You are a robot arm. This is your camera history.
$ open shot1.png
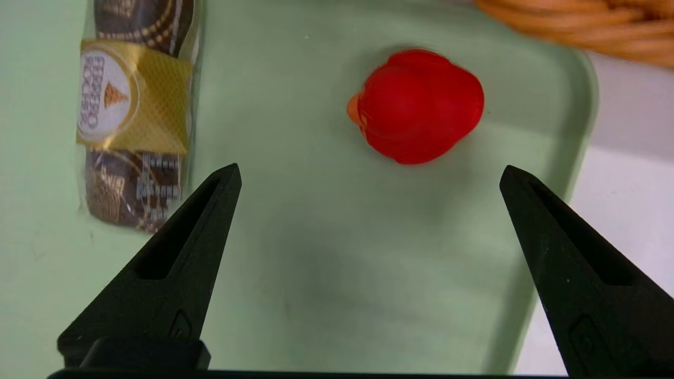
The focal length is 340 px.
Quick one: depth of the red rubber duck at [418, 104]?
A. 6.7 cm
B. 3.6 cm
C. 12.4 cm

C. 12.4 cm

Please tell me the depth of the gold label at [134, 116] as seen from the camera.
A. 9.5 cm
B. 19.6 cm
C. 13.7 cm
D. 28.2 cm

C. 13.7 cm

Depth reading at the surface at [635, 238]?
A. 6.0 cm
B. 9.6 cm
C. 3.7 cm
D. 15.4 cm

D. 15.4 cm

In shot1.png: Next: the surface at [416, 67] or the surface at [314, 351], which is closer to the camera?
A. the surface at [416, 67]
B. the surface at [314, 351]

A. the surface at [416, 67]

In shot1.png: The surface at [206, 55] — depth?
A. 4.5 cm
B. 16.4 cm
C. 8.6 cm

B. 16.4 cm

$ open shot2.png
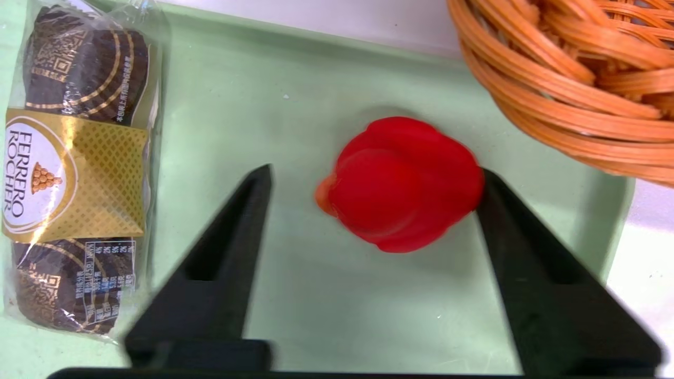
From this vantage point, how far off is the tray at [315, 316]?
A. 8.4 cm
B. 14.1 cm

B. 14.1 cm

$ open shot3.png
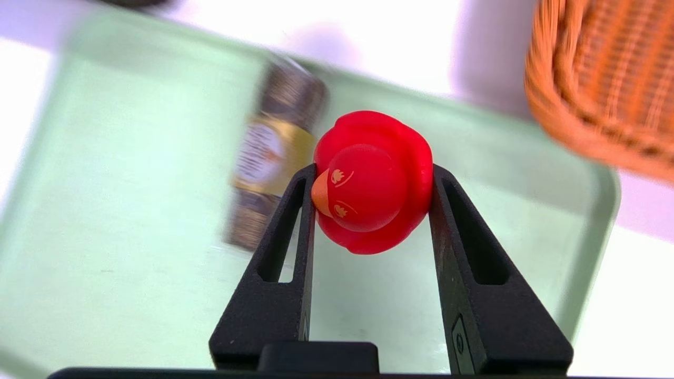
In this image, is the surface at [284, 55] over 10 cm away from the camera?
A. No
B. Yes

B. Yes

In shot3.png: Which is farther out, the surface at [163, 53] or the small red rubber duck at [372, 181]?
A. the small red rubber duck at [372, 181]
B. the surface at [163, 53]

B. the surface at [163, 53]

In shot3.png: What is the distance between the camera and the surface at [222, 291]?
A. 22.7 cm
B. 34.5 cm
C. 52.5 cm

A. 22.7 cm

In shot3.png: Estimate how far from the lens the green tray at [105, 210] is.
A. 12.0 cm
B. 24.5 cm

B. 24.5 cm

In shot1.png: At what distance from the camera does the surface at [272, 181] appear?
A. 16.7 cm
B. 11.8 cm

A. 16.7 cm

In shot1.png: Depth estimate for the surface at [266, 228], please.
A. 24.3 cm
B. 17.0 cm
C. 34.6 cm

B. 17.0 cm

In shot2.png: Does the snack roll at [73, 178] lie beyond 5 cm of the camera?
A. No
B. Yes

B. Yes

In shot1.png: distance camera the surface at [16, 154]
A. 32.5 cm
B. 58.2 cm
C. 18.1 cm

C. 18.1 cm

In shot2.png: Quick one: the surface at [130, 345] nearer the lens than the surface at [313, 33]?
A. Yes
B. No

A. Yes

